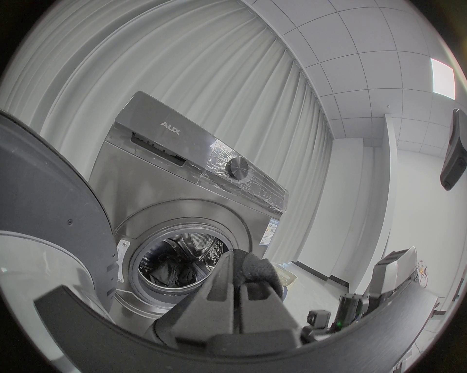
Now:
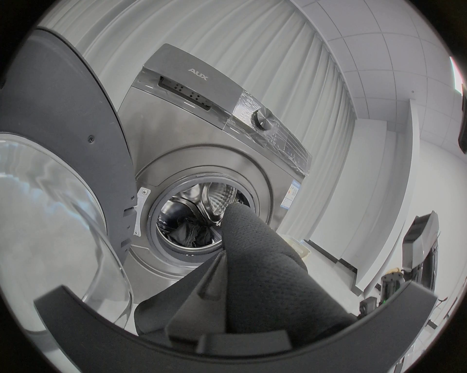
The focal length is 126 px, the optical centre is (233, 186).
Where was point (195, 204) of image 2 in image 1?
[176, 241]
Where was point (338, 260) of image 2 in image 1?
[328, 277]
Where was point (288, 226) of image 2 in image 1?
[272, 253]
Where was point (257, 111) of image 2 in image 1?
[231, 161]
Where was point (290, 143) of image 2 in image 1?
[265, 186]
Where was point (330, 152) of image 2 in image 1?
[310, 175]
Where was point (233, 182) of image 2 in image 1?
[210, 231]
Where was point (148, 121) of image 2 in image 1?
[123, 178]
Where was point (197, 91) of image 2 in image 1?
[169, 148]
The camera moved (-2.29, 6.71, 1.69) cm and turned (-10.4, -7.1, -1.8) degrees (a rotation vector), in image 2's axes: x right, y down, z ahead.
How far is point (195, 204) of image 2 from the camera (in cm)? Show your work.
Match in image 1: (176, 241)
Lens distortion: too large to triangulate
Estimated depth: about 60.6 cm
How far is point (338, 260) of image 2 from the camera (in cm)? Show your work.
Match in image 1: (328, 277)
Lens distortion: too large to triangulate
Estimated depth: about 159.4 cm
